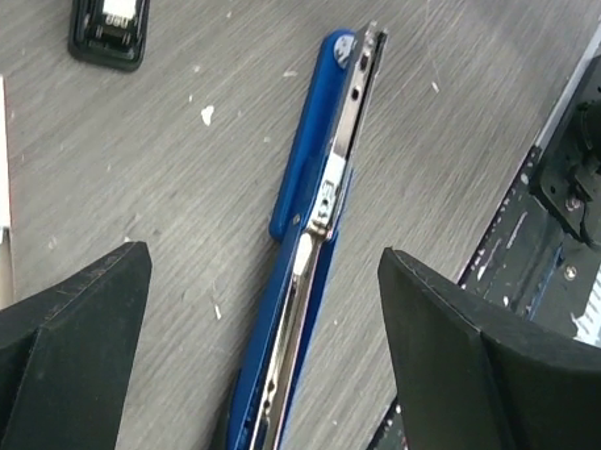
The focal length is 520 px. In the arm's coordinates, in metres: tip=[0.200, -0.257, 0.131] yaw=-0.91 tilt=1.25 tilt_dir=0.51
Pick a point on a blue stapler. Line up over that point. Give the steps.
Blue stapler: at (303, 259)
Spot straight below the gripper: (158, 301)
Offset right in the image ≈ 0.068 m
Offset up in the image ≈ 0.023 m
Image right, in the arm's axes = (cos(yaw), sin(yaw)) = (cos(-0.91), sin(-0.91)) = (0.614, -0.790)
Image up, in the arm's axes = (-sin(yaw), cos(yaw)) = (0.790, 0.614)
Move = offset right * image right + offset up * image up = 0.068 * (0.614, -0.790) + 0.023 * (0.790, 0.614) = (0.060, -0.040) m
New position = tip + move = (0.200, -0.257) + (0.060, -0.040) = (0.260, -0.297) m
Distance to move = sqrt(0.060^2 + (-0.040)^2) = 0.072 m
Already lined up (within 0.02 m)? 0.072 >= 0.02, so no
